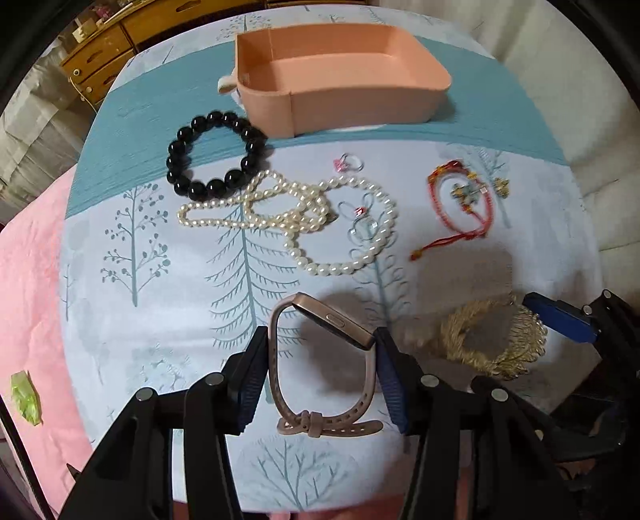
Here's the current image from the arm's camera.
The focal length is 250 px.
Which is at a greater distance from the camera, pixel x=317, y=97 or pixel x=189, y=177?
pixel x=189, y=177
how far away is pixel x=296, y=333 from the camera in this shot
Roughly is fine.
approximately 15 centimeters
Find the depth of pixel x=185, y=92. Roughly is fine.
approximately 19 centimeters
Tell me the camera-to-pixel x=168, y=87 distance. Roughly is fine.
approximately 19 centimeters
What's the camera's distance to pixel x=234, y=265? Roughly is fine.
approximately 16 centimeters
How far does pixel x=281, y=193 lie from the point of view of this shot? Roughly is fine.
approximately 17 centimeters
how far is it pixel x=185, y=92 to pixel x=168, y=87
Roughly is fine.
approximately 4 centimeters
